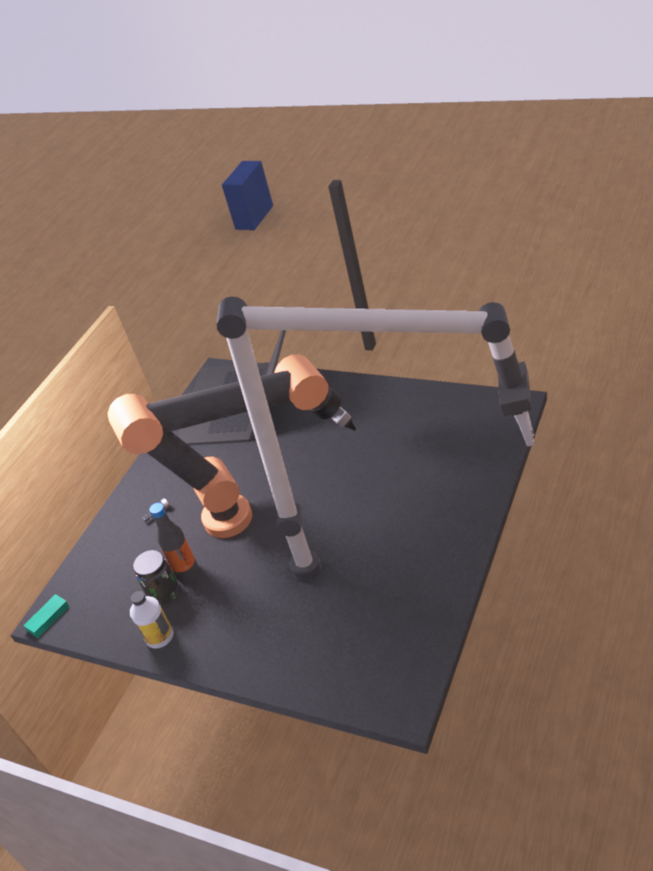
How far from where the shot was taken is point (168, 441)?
207.5 cm

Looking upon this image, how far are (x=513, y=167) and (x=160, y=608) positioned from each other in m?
3.91

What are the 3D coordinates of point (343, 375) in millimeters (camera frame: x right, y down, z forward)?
(49, -170, 2650)

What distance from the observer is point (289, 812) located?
273.9 cm

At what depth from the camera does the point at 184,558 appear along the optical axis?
2.16 metres

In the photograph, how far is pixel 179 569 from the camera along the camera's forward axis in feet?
7.13

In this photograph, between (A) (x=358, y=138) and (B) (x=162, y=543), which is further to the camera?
(A) (x=358, y=138)

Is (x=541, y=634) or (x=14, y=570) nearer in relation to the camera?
(x=14, y=570)

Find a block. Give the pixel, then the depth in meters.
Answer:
(46,616), 2.192 meters

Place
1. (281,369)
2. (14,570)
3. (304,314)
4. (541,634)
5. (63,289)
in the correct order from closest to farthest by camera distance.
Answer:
(304,314) < (281,369) < (14,570) < (541,634) < (63,289)

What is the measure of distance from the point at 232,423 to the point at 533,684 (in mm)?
1239

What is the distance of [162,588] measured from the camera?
213.4cm

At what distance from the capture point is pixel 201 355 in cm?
450.1

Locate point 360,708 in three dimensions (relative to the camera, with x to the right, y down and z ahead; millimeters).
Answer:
(67, 547, 1870)

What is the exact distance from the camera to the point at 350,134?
590.5cm

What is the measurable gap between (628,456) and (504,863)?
1.58 m

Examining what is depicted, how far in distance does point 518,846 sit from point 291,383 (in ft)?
4.69

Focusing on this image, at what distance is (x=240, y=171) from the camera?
5194mm
